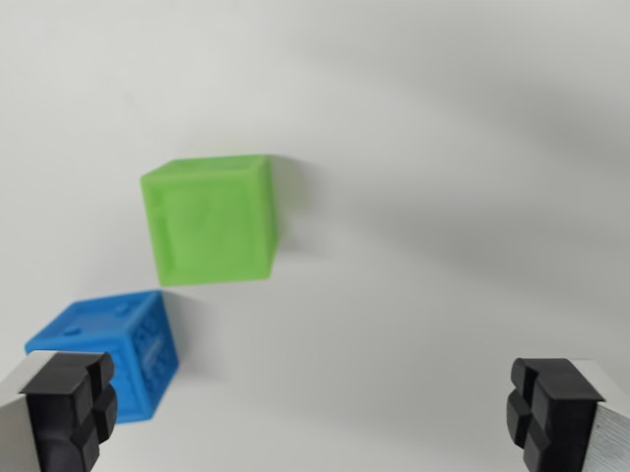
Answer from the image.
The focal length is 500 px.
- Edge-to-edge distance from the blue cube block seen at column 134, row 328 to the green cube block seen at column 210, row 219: 3 cm
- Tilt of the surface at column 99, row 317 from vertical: 4°
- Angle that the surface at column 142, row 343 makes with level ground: 89°
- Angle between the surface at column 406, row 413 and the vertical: 90°
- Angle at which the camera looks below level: 74°
